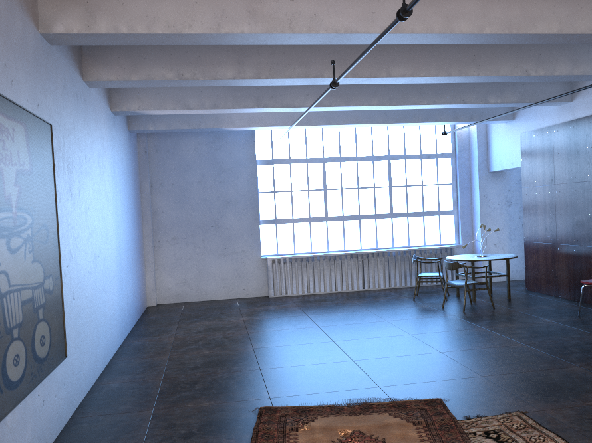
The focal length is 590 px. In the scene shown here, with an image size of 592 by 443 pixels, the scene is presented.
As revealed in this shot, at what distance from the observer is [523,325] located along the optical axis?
842 cm

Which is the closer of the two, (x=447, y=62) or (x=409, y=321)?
(x=447, y=62)

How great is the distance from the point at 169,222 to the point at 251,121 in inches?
118

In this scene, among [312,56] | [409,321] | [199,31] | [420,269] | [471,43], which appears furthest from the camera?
[420,269]

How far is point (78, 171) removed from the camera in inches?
255

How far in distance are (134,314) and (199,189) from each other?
3432 mm

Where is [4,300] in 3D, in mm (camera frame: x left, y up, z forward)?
(1913, -522, 3904)

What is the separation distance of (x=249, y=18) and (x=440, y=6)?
6.13 feet

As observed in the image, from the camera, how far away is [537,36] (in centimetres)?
600

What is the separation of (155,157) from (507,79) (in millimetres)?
7448

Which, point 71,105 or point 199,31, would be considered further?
point 71,105

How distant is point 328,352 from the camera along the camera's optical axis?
7430 mm

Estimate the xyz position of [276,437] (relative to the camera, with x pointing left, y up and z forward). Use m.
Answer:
(0.15, -1.70, 4.60)

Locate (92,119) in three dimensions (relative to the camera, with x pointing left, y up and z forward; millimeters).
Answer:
(2540, 1266, 7425)

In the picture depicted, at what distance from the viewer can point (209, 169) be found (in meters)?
12.7

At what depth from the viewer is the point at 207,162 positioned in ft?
41.8

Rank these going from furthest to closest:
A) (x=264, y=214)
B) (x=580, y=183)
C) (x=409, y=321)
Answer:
(x=264, y=214) > (x=580, y=183) > (x=409, y=321)

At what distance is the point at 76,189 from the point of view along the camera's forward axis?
6318 mm

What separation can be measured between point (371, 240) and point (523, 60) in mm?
6256

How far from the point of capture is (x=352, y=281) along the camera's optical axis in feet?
42.7

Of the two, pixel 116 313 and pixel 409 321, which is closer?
pixel 116 313

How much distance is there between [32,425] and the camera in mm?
4362

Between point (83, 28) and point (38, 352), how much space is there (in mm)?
2812
